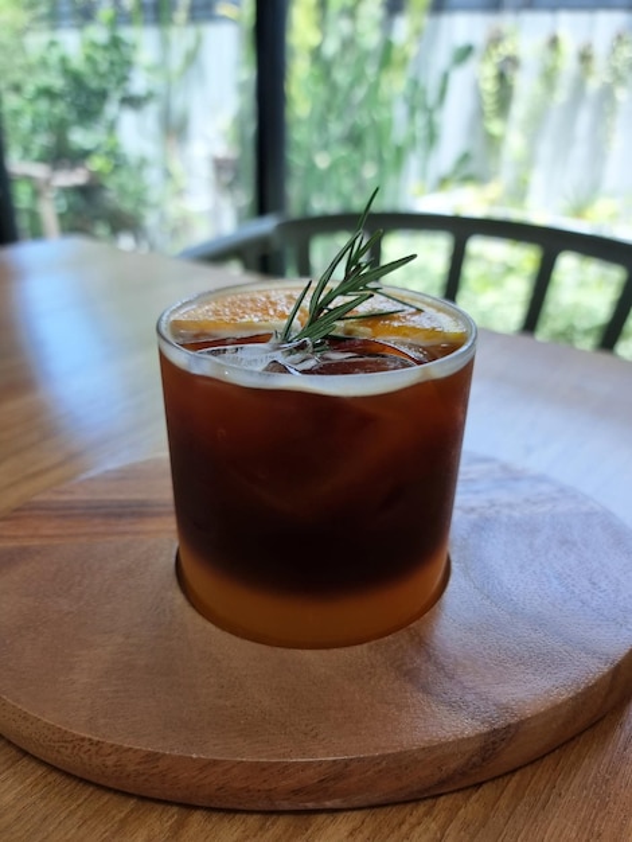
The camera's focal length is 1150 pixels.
Looking at the glass rim and the orange slice seen at (279, 311), what sits nearer the lens is the glass rim.
The range from the camera to the ice cube seen at (265, 357) is 29.4 centimeters.
The glass rim seen at (312, 381) and the orange slice seen at (279, 311) sit about 5.2 centimeters from each other.
